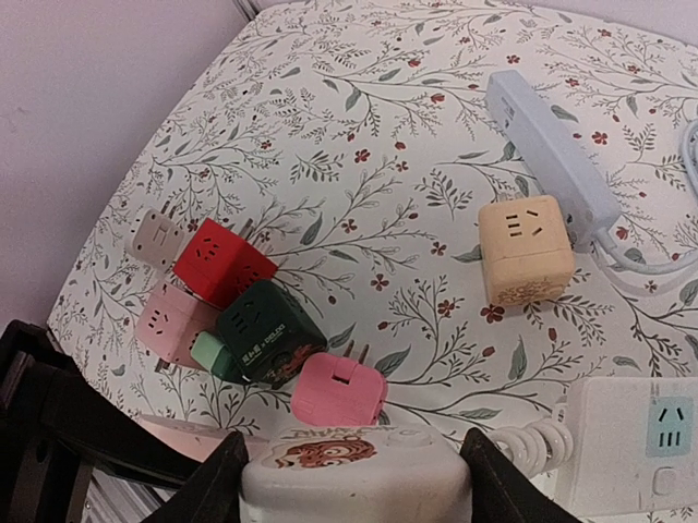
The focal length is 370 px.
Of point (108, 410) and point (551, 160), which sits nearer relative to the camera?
point (108, 410)

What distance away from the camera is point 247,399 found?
11.61 inches

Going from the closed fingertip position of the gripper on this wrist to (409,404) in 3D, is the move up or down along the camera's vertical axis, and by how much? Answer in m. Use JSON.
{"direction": "down", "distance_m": 0.052}

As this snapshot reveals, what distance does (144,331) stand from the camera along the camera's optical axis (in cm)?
28.5

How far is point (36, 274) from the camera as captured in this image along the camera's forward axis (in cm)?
45.4

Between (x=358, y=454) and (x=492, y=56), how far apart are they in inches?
16.90

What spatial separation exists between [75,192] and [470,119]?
23.05 inches

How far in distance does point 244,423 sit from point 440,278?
0.202 metres

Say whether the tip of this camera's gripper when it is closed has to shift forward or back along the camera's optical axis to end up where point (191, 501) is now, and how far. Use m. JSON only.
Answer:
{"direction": "back", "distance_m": 0.033}

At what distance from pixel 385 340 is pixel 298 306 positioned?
0.237 ft

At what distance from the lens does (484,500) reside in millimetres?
73

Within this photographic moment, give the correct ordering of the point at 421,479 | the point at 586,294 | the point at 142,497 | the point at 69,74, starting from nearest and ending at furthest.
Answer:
the point at 421,479
the point at 586,294
the point at 142,497
the point at 69,74

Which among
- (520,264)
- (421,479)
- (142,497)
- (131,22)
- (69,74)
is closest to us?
(421,479)

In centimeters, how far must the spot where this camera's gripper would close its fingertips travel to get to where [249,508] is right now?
3.3

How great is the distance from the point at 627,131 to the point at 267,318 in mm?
363

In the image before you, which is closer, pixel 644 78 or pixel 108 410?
pixel 108 410

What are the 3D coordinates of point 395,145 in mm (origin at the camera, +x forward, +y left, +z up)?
(352, -44, 112)

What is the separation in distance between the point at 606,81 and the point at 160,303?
0.495 m

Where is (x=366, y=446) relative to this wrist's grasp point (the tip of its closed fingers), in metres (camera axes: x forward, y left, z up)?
(-0.001, -0.003, 0.002)

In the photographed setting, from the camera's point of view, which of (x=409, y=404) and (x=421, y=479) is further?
(x=409, y=404)

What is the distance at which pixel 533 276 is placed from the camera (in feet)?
0.682

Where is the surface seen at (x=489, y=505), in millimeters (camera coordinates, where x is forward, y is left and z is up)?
(70, -33, -58)

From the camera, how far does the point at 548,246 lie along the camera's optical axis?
8.22 inches

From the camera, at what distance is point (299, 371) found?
28.6 centimetres

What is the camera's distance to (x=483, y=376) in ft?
0.800

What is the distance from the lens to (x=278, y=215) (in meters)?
0.364

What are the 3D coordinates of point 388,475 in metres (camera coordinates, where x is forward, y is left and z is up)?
(0.073, -0.008, -0.048)
